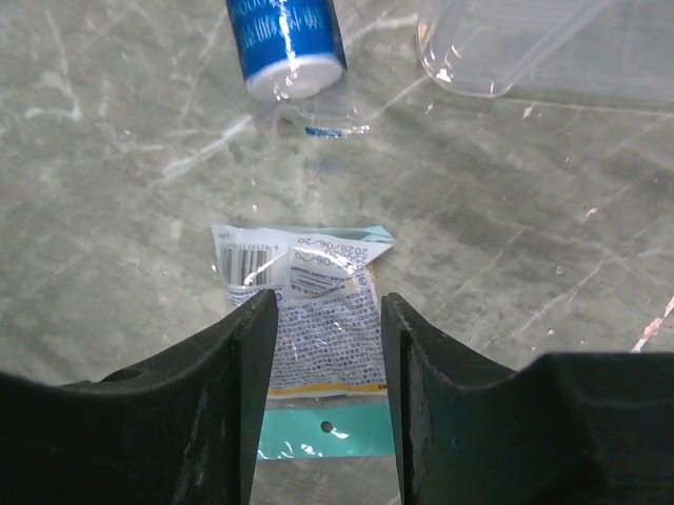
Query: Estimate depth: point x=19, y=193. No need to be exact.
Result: 0.17 m.
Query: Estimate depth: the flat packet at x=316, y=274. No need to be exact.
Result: 0.17 m.
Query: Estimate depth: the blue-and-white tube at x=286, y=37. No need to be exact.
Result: 0.13 m.
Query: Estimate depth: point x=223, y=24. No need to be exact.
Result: 0.17 m.
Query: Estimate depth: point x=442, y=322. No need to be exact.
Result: 0.17 m.
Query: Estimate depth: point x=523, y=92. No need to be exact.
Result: 0.16 m.
